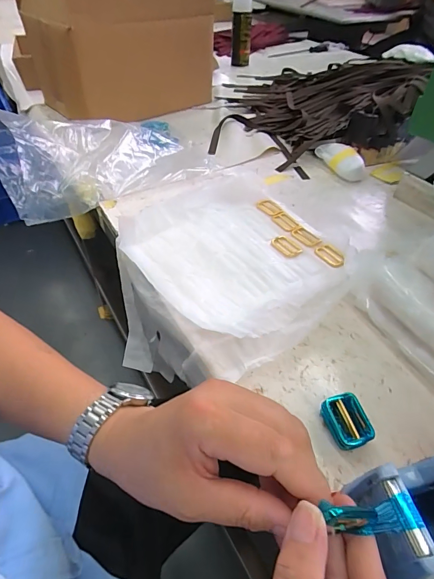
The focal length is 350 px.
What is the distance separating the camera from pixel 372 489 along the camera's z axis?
0.222 m

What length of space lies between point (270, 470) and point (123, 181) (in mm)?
541

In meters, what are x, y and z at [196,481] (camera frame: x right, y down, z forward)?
(-0.012, 0.114, 0.211)

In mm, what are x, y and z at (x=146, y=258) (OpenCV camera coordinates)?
(-98, -43, 491)

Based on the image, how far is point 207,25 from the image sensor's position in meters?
0.846

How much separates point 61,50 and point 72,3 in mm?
148

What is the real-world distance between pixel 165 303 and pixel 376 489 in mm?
289

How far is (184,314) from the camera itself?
16.08 inches

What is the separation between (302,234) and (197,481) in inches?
16.29

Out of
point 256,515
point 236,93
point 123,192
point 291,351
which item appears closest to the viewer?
point 256,515

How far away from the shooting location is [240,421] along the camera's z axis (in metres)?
0.204

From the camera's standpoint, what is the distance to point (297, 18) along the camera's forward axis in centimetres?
187.1

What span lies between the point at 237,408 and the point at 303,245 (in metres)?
0.362

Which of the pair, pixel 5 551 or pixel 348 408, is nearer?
pixel 5 551

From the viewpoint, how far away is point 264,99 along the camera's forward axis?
1.004 meters

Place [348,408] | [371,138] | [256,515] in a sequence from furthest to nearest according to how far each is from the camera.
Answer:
[371,138]
[348,408]
[256,515]

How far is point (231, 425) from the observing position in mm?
201

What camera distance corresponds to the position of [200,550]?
36.05 inches

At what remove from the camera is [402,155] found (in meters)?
0.704

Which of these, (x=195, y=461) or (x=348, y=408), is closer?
(x=195, y=461)

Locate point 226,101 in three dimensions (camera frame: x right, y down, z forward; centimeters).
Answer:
(2.5, -50.6, 95.0)

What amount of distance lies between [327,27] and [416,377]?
6.077 ft

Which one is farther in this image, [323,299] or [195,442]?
[323,299]
